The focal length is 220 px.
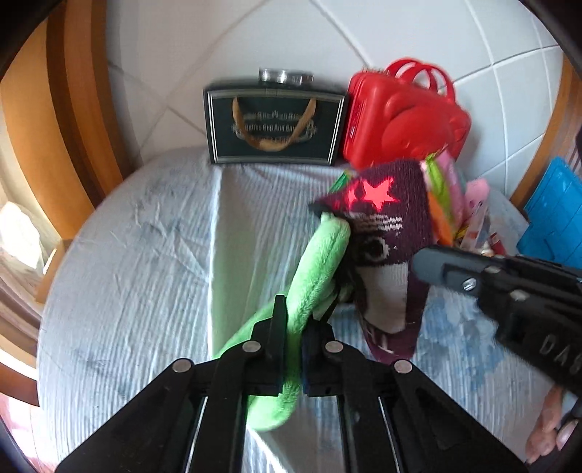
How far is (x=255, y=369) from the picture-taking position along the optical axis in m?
0.074

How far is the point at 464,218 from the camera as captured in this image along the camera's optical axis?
33.3 cm

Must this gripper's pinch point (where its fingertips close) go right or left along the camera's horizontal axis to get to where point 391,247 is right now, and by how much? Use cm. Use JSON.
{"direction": "right", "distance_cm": 5.7}

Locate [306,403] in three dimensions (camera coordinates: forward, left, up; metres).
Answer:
(0.193, -0.017, -0.165)

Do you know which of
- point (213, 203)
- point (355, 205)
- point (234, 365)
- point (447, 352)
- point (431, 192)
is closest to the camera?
point (234, 365)

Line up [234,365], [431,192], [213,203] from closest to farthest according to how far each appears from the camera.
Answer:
[234,365] → [431,192] → [213,203]

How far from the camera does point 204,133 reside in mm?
473

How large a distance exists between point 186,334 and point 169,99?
1.650 feet

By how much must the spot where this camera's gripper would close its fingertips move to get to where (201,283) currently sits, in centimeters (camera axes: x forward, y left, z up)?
(14.0, 11.3, -1.4)

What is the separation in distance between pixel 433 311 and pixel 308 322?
27.5 cm

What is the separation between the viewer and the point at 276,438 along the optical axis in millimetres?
165

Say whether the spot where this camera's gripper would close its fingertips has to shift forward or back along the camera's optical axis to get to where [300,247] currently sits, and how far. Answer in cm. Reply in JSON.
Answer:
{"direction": "forward", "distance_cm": 19.1}

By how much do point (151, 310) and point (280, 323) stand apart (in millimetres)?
228

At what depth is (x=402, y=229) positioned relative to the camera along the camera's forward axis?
109mm

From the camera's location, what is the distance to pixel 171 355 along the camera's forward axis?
208 millimetres

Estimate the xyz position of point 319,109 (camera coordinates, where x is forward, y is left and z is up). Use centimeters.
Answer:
(35.7, -5.6, 25.4)

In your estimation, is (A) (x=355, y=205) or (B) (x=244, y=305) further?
(B) (x=244, y=305)

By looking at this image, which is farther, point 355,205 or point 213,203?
point 213,203

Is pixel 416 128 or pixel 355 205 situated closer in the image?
pixel 355 205

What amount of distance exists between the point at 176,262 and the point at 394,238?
278 millimetres

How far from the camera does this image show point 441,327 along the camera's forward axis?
0.253m

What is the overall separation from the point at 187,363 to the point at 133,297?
248 millimetres

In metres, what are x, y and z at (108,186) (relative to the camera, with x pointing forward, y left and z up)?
(0.415, 0.462, 0.154)

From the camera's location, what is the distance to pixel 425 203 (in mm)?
102

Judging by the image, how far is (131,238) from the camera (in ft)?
0.990

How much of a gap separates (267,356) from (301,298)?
1.17 inches

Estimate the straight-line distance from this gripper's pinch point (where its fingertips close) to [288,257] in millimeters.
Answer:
180
